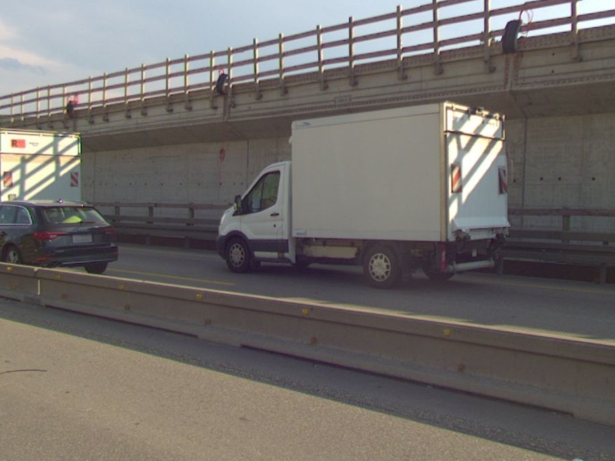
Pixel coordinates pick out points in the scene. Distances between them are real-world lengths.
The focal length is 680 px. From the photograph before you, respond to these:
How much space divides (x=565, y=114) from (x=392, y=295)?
7.73m

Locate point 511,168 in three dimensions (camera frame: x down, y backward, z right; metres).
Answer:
(-1.00, -11.12, 3.39)

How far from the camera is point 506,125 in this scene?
11053mm

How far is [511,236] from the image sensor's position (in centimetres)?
1110

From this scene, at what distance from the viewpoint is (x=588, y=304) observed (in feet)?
30.8

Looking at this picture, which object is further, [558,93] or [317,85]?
[317,85]

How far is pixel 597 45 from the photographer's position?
1401cm

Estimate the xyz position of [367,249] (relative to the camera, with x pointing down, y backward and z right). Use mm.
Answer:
(318, -11806, 1048)

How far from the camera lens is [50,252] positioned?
11.4m

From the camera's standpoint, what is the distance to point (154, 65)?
2461 centimetres

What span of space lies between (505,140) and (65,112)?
22600 millimetres

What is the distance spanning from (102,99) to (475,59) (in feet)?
53.9

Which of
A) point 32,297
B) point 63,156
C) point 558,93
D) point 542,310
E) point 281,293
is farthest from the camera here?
point 63,156

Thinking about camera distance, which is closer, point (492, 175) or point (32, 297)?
point (32, 297)

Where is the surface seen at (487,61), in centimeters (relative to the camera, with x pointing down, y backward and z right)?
(-385, -1558, 422)

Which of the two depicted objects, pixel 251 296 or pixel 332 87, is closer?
pixel 251 296

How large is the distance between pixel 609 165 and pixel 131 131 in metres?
17.4

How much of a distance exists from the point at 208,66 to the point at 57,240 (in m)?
12.2

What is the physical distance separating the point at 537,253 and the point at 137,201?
18807 millimetres

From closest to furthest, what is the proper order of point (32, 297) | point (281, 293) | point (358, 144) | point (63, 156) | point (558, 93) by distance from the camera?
point (32, 297) < point (281, 293) < point (358, 144) < point (558, 93) < point (63, 156)

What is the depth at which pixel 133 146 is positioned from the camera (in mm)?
27093

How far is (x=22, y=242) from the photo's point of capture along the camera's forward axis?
38.8ft

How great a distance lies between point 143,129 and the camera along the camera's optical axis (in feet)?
83.1
